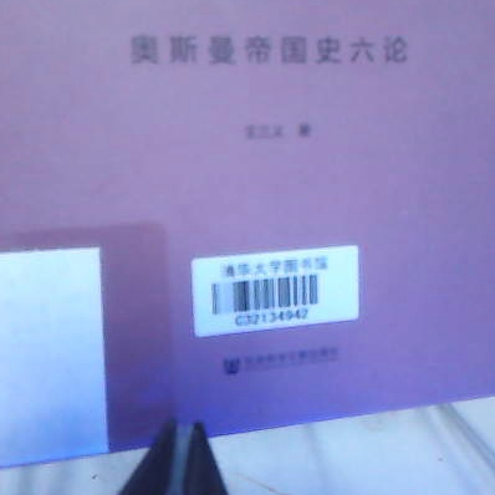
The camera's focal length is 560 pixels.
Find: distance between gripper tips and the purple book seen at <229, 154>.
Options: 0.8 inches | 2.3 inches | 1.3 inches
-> 2.3 inches
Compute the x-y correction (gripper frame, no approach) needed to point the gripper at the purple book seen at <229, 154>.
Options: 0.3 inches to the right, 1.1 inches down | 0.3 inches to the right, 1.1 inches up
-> 0.3 inches to the right, 1.1 inches up
